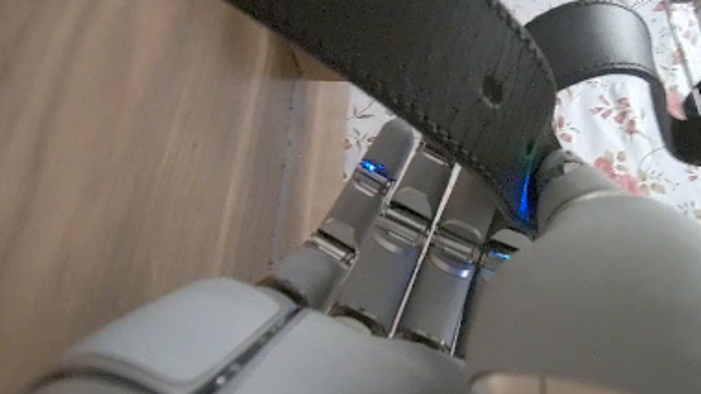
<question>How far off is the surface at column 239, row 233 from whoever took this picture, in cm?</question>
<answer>approximately 26.9 cm</answer>
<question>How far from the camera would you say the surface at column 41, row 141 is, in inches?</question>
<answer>approximately 5.4 in</answer>
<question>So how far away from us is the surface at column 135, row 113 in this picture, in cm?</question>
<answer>approximately 17.7 cm</answer>
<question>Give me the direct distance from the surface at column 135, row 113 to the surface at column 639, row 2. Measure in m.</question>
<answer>approximately 0.988 m</answer>
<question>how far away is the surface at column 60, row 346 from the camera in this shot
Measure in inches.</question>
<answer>approximately 5.4 in</answer>
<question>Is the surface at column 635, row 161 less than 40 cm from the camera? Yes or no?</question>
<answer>no</answer>
